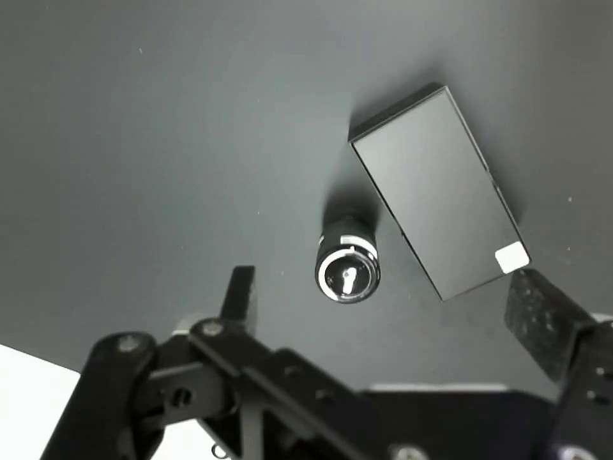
camera range to the box at (439, 191) (centimetres) = 45.8
estimated depth of point (347, 367) (centimetres) = 63.0
point (546, 89) camera distance (centimetres) = 48.8
the bottle at (347, 271) / the box at (439, 191) distance (centimetres) = 11.9
the bottle at (347, 271) camera range (centimetres) = 44.9
camera depth of point (605, 43) (centimetres) = 46.9
